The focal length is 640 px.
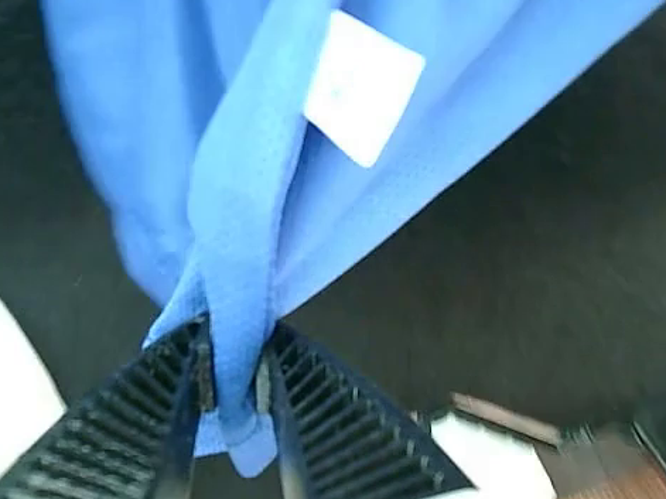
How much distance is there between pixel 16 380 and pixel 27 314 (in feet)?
0.093

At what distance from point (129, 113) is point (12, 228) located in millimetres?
58

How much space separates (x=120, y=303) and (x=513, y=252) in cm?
13.5

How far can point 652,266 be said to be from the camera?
0.230 meters

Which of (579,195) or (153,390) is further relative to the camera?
(579,195)

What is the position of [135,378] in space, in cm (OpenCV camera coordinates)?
(-3.4, 2.2, 10.7)

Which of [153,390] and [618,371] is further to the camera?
[618,371]

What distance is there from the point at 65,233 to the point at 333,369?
12.3cm

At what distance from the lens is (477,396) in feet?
0.832

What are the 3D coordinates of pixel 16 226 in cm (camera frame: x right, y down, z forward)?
(-9.9, -0.7, 19.6)

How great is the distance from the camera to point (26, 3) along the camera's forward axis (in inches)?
6.53

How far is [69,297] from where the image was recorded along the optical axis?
0.211 meters

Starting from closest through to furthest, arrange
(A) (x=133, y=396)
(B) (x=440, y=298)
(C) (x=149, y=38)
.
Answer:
(A) (x=133, y=396) < (C) (x=149, y=38) < (B) (x=440, y=298)

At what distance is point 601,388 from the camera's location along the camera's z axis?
0.847 ft

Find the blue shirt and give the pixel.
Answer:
[323, 96]

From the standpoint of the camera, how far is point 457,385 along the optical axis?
250 mm

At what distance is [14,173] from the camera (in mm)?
187

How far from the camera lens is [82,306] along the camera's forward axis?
213 mm
